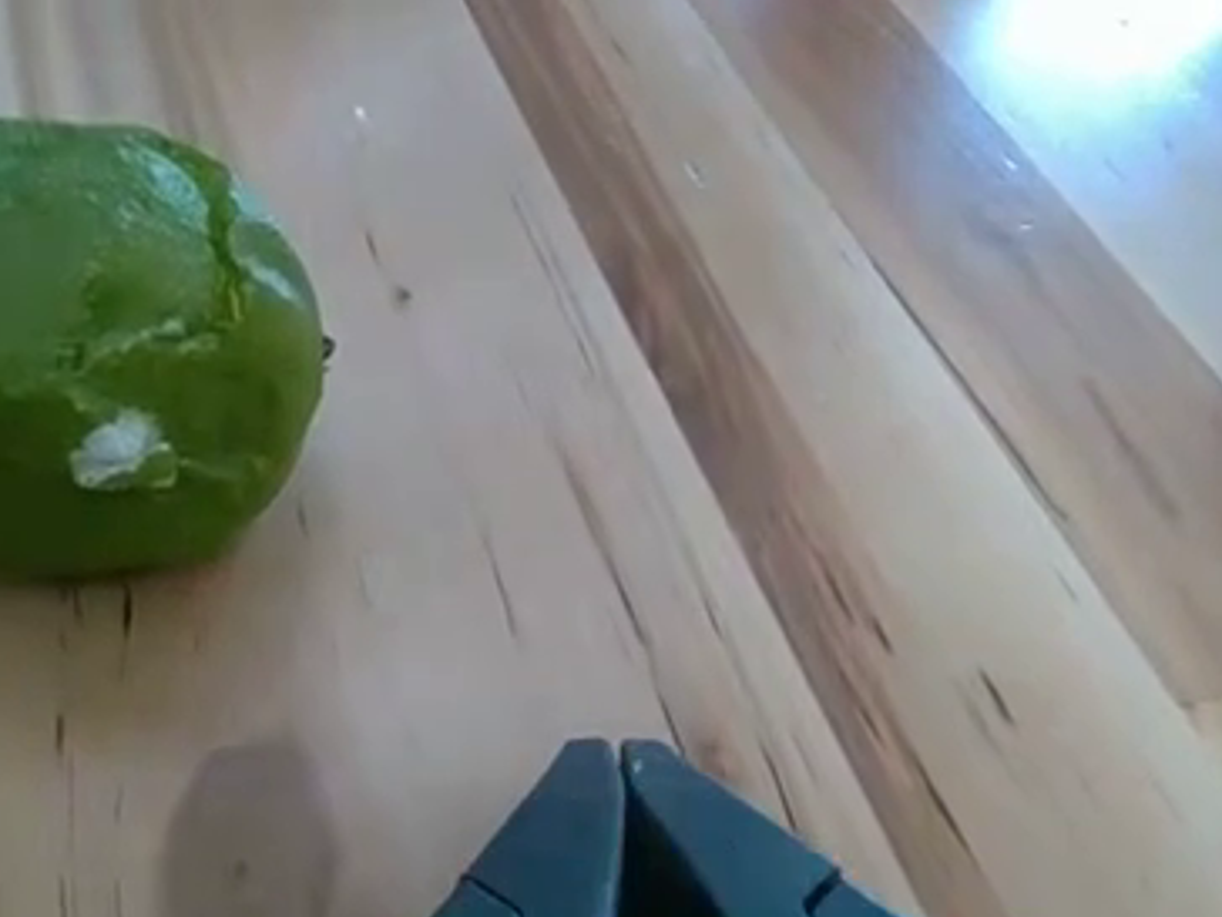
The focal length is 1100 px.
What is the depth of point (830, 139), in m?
0.19
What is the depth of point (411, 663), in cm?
12.5
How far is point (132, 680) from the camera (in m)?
0.12
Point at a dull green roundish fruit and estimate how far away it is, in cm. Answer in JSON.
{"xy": [45, 337], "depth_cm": 10.2}
